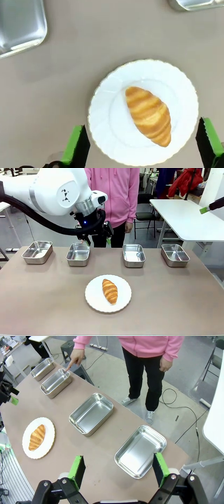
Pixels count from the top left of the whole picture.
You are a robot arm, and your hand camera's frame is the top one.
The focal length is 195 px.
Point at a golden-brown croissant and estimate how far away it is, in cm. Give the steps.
Pixel: (149, 115)
Edge pixels: (134, 122), (168, 107)
Span in the image = sqrt((168 - 134)**2 + (122 - 107)**2) = 37 px
Physical span ~ 6.8 cm
Depth = focal length * physical span / span in the image = 195 * 6.8 / 37 = 35.8 cm
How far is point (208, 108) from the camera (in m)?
0.407
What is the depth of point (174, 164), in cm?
41.8
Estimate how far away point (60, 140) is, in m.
0.365
